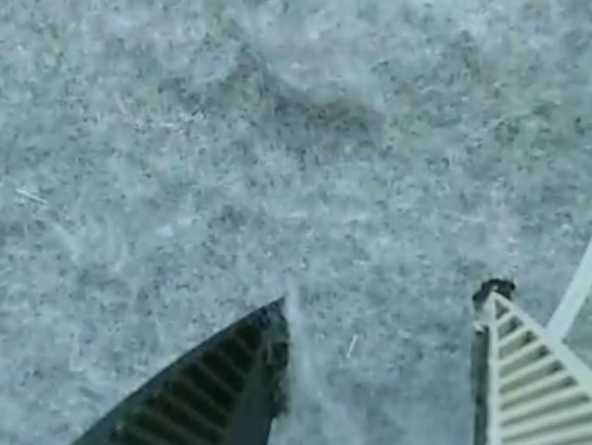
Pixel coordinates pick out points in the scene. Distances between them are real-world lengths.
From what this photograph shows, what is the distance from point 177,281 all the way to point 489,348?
57mm

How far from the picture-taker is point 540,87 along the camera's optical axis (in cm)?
12.8

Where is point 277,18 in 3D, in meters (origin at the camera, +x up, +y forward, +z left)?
(0.037, 0.135, 0.003)

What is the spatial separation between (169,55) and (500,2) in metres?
0.061

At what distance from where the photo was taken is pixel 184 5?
13.8 cm

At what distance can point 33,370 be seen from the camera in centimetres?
14.0

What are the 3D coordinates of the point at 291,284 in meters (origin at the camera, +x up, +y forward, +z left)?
(-0.011, 0.133, 0.001)

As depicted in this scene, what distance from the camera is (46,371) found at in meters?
0.139

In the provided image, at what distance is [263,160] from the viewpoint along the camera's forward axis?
135 mm

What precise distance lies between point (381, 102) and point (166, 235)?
0.046 m

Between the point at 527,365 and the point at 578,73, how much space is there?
2.09 inches

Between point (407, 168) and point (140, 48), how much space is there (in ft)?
0.180

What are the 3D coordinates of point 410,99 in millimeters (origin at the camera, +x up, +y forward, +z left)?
(22, 131, -20)

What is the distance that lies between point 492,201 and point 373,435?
1.81 inches

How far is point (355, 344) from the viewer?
13.1 cm

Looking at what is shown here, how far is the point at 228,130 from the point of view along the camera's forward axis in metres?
0.136

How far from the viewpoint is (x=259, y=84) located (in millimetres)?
135

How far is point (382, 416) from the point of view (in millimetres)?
130
